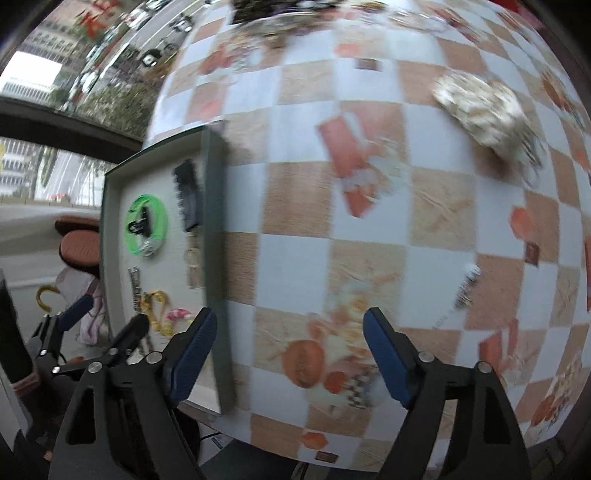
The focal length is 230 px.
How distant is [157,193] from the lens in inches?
9.50

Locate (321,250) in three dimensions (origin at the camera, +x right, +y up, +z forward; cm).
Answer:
(2.6, 0.1, 18.5)

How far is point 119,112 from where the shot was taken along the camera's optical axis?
7.541 feet

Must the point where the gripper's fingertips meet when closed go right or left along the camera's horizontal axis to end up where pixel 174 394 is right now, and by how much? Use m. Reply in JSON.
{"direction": "left", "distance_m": 0.039}

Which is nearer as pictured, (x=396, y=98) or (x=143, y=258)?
(x=396, y=98)

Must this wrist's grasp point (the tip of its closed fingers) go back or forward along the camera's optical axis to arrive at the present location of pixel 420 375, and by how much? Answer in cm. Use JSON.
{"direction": "back", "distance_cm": 7.1}

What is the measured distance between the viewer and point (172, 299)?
23.3 cm

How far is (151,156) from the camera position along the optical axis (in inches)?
8.72

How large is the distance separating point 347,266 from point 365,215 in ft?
0.144

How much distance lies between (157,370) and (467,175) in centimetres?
24.0

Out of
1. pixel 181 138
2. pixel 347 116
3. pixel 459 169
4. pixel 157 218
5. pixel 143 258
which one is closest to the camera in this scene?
pixel 459 169

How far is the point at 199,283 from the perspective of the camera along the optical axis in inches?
8.67

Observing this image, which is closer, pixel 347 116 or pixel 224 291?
pixel 347 116

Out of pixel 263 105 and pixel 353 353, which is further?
pixel 263 105

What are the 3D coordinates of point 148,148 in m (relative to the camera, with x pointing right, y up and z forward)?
(-0.165, 0.121, 0.208)

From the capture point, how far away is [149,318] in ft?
0.808

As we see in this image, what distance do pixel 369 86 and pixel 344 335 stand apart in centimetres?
23.4

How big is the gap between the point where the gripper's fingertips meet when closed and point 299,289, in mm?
63

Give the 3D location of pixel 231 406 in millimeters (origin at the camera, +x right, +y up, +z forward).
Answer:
(-64, -169, 202)

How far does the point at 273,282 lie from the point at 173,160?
188 millimetres

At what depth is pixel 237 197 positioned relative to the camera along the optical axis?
210 mm

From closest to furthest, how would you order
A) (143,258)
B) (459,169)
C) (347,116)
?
(459,169), (347,116), (143,258)

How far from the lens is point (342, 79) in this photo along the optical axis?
17.5 centimetres

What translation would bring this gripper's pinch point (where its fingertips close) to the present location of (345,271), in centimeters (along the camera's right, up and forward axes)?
(4.4, 2.1, 5.0)

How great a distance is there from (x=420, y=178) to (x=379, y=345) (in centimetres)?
14.3

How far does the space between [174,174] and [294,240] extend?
15.9cm

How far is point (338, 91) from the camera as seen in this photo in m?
0.177
